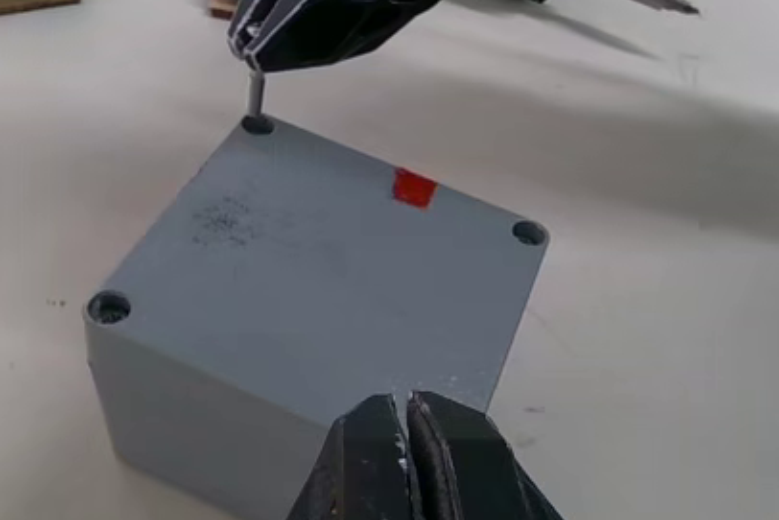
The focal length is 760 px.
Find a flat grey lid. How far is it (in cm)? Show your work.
Pixel: (294, 254)
Endpoints: (162, 216), (503, 354)
Size in pixels = sqrt((503 - 162)^2 + (354 - 216)^2) = 368 px
Physical size: about 7.2 cm
Distance from the camera = focal length * physical size / size in pixels = 760 * 7.2 / 368 = 14.9 cm
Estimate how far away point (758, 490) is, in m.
0.20
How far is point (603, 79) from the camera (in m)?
0.30
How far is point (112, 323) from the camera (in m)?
0.14
